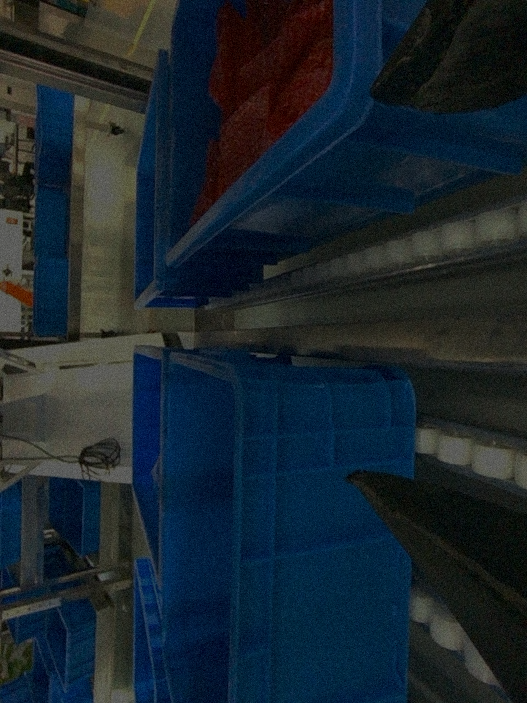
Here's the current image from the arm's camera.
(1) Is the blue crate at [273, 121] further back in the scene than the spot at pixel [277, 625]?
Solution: yep
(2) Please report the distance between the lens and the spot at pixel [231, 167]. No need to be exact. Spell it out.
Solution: fifty-three centimetres
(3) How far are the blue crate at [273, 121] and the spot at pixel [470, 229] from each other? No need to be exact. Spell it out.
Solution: twenty-two centimetres
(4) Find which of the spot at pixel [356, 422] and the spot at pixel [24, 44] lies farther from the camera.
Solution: the spot at pixel [24, 44]
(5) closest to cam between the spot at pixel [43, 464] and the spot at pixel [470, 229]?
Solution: the spot at pixel [470, 229]
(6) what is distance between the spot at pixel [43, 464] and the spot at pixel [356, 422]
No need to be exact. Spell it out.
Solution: one hundred seventeen centimetres
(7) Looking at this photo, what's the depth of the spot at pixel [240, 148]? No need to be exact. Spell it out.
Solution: fifty-one centimetres
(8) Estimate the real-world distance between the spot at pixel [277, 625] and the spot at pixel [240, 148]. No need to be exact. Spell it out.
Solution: forty-eight centimetres
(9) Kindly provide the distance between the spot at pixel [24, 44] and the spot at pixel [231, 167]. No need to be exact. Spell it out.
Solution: fifty-three centimetres
